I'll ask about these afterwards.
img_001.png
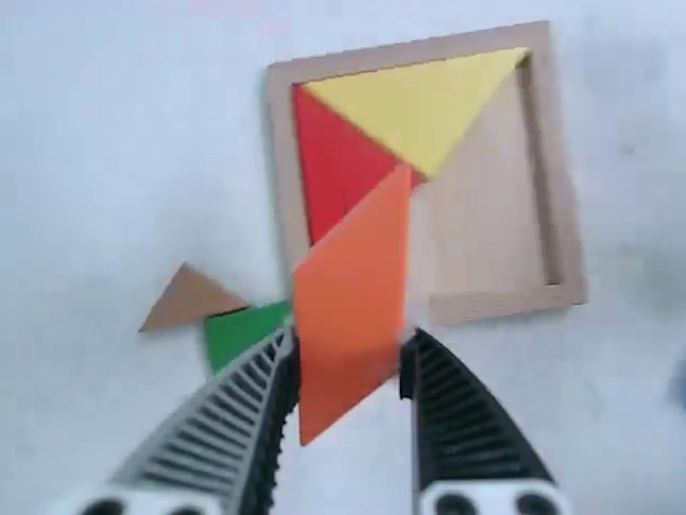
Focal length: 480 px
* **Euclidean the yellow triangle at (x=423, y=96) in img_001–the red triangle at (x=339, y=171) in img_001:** 5 centimetres
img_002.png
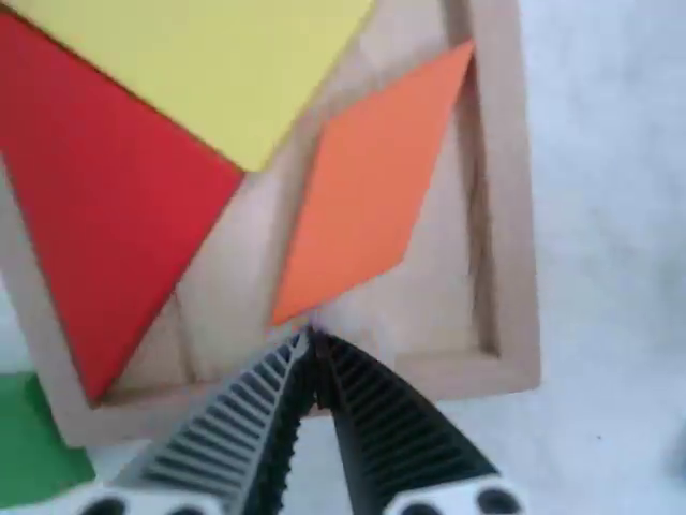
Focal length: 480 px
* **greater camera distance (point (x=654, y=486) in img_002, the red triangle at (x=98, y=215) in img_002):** point (x=654, y=486) in img_002
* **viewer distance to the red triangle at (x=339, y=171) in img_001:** 20 centimetres
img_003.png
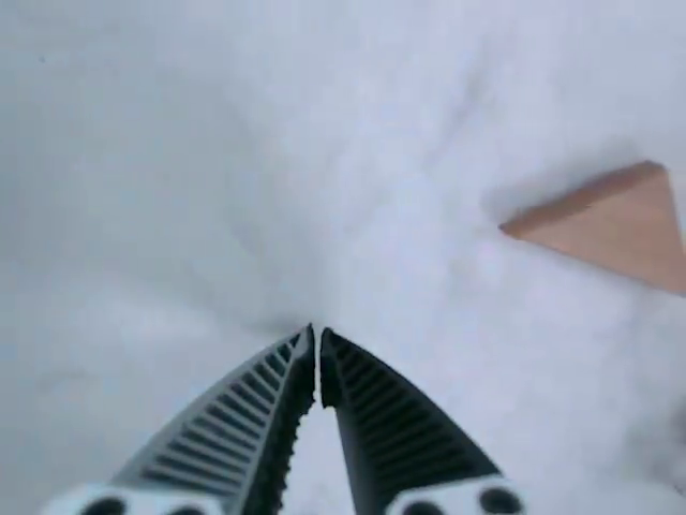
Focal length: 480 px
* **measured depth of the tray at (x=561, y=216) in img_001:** 20 centimetres
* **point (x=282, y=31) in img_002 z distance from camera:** 10 centimetres
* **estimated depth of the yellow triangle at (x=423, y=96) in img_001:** 20 centimetres
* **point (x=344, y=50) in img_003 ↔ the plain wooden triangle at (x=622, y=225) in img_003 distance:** 7 centimetres
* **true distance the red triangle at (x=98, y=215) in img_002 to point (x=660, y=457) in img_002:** 16 centimetres
